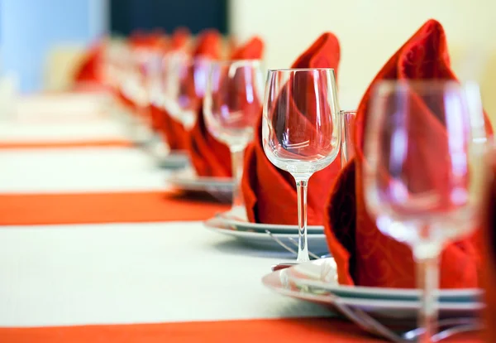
The real-world distance between the stack of plates at pixel column 366, row 297 and the wine glass stem at pixel column 302, row 220 is approximately one foot.
The wine glass stem at pixel column 302, row 220 sits five feet from the camera.
Of the red folded napkin at pixel column 348, row 189 and the wine glass at pixel column 425, row 172, the one you would call bigger is the red folded napkin.
Seen from the camera, the red folded napkin at pixel column 348, row 189 lies at a depth of five feet.
In camera coordinates, the wine glass at pixel column 425, row 172 has a depth of three feet.
